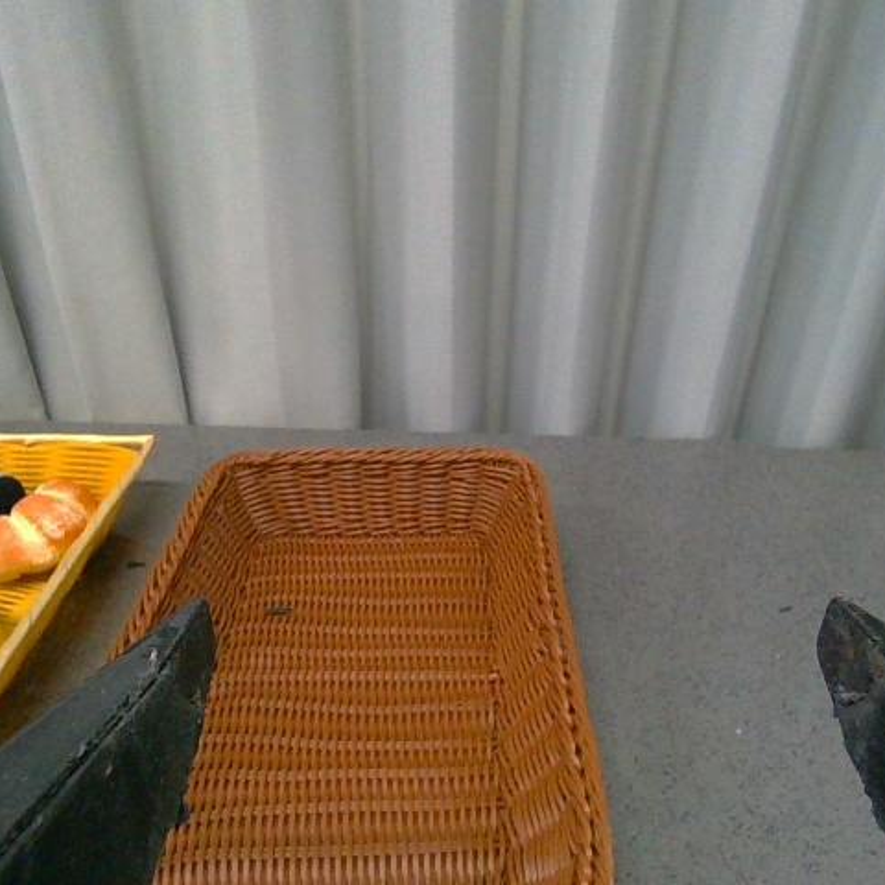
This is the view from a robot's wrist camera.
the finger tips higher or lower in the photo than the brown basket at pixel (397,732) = higher
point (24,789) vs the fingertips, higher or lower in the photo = lower
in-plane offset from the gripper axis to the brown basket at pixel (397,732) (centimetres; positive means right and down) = (-3.3, 26.4)
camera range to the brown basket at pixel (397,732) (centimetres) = 40.0
